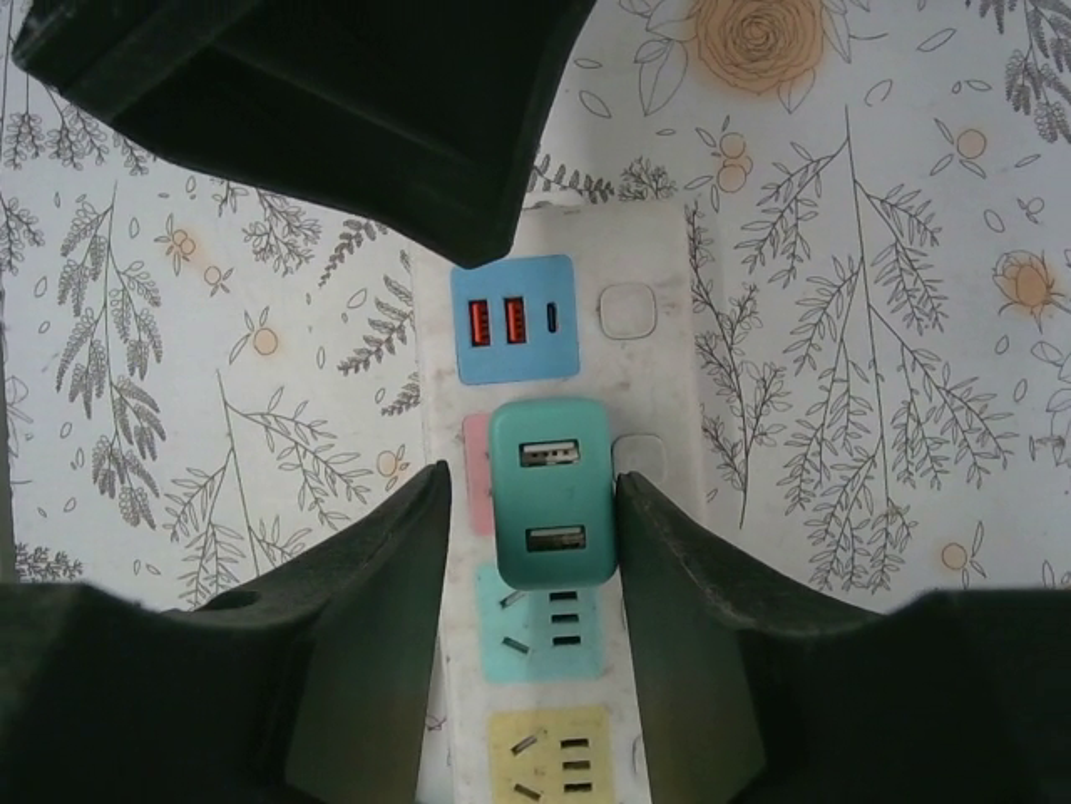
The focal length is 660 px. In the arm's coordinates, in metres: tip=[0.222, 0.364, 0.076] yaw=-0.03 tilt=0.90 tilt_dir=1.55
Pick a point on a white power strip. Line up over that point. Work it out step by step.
White power strip: at (656, 396)
Where the gripper would land: (531, 484)
Gap right in the picture ≈ 0.033 m
Gap up in the picture ≈ 0.021 m
Picture right, in the arm's axes = (cos(yaw), sin(yaw)) = (cos(-0.03), sin(-0.03)) = (1.000, -0.030)
Picture up, in the arm's axes = (-sin(yaw), cos(yaw)) = (0.030, 1.000)
Move = gap right × picture right + gap up × picture up = 0.033 × (1.000, -0.030) + 0.021 × (0.030, 1.000) = (0.034, 0.020) m
Goal = tip + move = (0.222, 0.364) + (0.034, 0.020) = (0.256, 0.384) m
Length of the move = √(0.034² + 0.020²) = 0.039 m
Already lined up (within 0.02 m)? 0.039 ≥ 0.02, so no
